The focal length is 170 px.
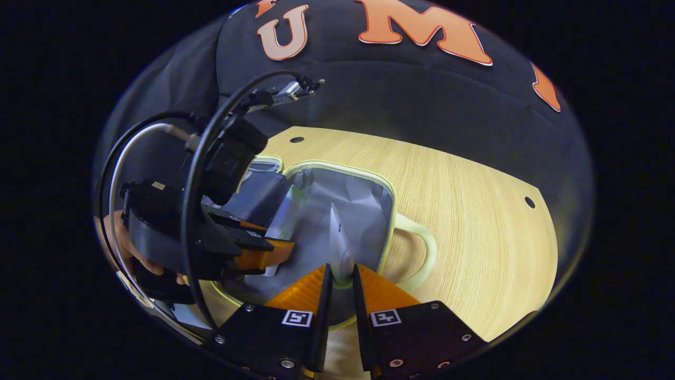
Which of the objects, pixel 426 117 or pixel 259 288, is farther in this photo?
pixel 426 117

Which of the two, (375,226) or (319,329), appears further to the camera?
(375,226)

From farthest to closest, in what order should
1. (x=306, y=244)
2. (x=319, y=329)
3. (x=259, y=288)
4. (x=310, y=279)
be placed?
(x=306, y=244)
(x=259, y=288)
(x=310, y=279)
(x=319, y=329)

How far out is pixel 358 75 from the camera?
402 millimetres

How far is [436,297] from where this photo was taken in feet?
0.619

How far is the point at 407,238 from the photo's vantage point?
0.877 feet

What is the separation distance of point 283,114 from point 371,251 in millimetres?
685

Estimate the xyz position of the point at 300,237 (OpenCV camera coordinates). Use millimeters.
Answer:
(-56, 55, 270)

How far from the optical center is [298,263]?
23.7cm

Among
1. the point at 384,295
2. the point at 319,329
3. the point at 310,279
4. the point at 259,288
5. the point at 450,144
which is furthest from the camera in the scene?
the point at 450,144

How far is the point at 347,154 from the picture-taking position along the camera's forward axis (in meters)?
0.486

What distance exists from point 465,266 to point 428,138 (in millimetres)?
478

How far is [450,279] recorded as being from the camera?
0.204m

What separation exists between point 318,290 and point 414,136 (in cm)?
60.3

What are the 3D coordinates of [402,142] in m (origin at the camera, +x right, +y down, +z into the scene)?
(0.233, -0.252, 0.537)

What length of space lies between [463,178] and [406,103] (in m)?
0.308

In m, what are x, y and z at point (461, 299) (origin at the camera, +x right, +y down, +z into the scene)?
(0.191, 0.161, 0.174)

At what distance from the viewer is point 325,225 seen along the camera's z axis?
28.4 centimetres

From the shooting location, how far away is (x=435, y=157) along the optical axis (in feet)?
1.497

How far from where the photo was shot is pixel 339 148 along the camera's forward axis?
1.714ft

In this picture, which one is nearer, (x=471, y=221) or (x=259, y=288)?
(x=259, y=288)

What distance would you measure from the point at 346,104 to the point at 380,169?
0.330 metres

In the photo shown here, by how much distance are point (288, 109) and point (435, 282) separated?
0.780 metres
